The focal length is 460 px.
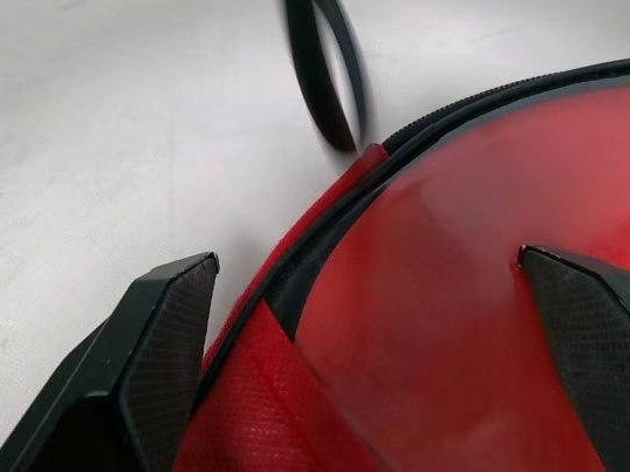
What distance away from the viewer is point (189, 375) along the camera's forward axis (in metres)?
0.079

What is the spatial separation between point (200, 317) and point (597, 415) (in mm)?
70

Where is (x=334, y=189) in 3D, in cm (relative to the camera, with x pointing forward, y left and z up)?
(11.1, -0.5, 1.1)

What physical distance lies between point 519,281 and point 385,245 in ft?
0.099

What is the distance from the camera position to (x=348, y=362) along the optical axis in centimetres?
9.3

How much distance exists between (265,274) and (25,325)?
0.067 meters

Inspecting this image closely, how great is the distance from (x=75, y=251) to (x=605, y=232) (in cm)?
13.6

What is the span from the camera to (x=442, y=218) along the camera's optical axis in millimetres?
108

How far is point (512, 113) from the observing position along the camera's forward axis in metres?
0.117

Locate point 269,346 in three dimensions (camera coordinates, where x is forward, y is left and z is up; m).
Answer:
(0.094, 0.009, -0.022)

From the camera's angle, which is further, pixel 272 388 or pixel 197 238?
pixel 197 238

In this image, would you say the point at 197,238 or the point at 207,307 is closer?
the point at 207,307

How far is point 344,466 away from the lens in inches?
3.20

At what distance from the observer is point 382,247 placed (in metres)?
0.105

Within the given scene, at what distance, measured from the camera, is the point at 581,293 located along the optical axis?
79 millimetres

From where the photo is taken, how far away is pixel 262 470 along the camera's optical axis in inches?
3.22

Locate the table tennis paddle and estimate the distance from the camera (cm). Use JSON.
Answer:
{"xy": [513, 298], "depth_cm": 10.0}
